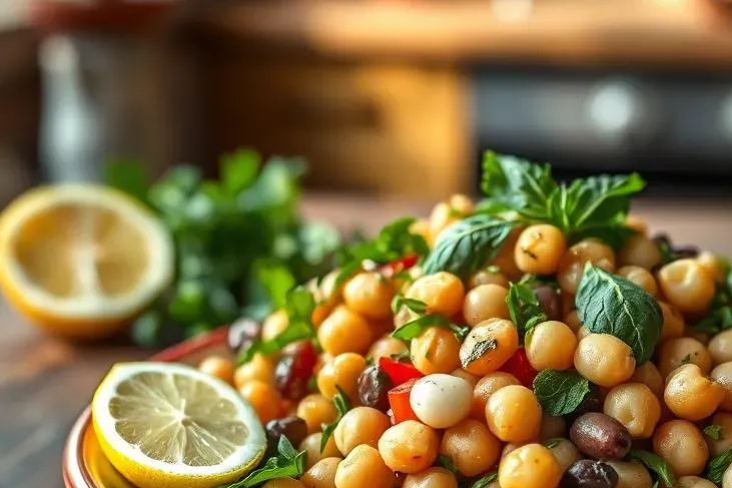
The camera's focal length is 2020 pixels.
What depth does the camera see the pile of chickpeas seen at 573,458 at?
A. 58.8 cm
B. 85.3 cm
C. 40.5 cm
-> A
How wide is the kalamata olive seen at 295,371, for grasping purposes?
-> 1.2 cm.
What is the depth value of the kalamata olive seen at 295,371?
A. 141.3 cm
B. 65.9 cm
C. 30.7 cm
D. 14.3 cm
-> B
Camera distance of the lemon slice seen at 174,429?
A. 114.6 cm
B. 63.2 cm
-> B
